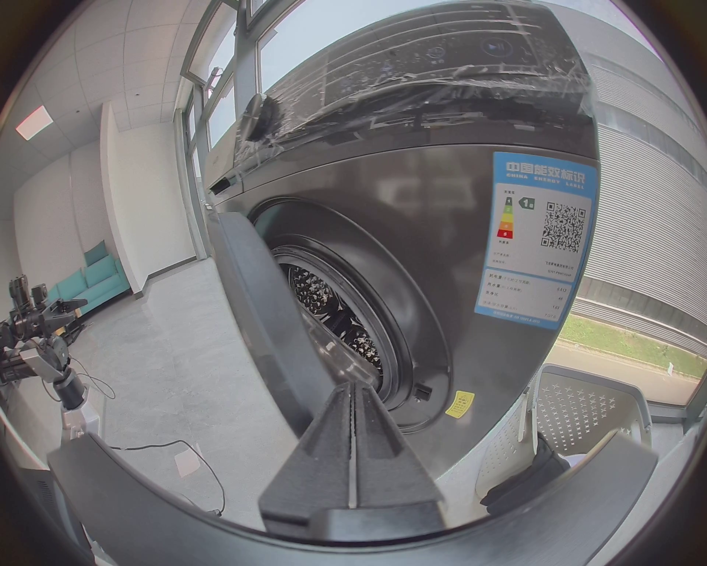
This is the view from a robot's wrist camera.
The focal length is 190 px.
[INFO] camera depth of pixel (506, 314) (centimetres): 11.9
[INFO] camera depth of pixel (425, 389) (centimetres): 20.9
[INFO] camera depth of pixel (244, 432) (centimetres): 53.8
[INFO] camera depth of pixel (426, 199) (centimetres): 12.3
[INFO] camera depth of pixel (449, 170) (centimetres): 10.5
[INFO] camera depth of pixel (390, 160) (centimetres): 12.4
